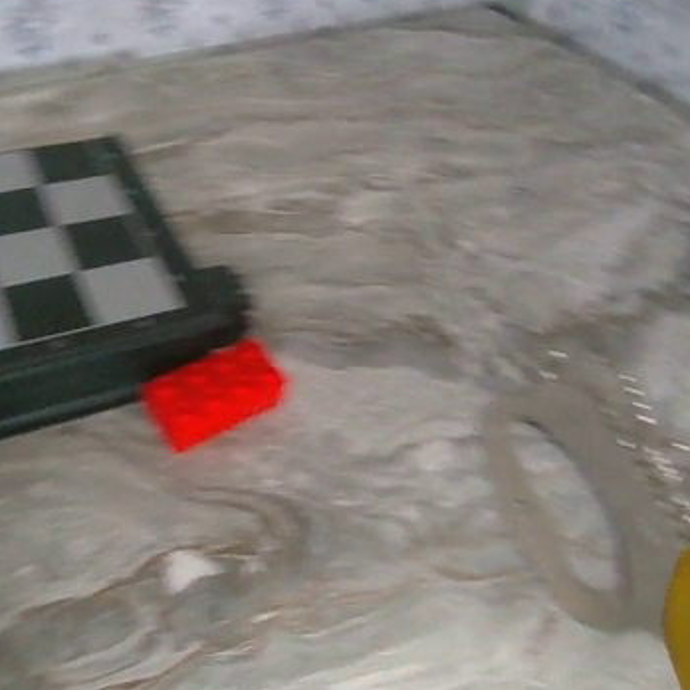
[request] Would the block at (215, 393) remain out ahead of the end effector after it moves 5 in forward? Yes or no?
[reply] yes
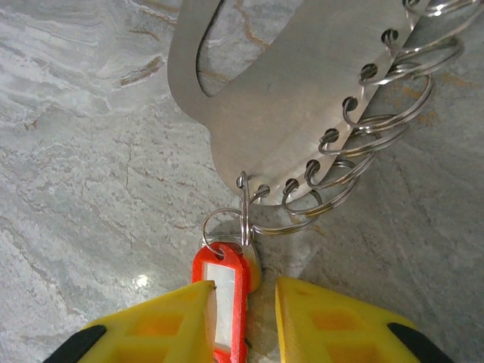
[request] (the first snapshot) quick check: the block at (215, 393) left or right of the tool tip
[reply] left
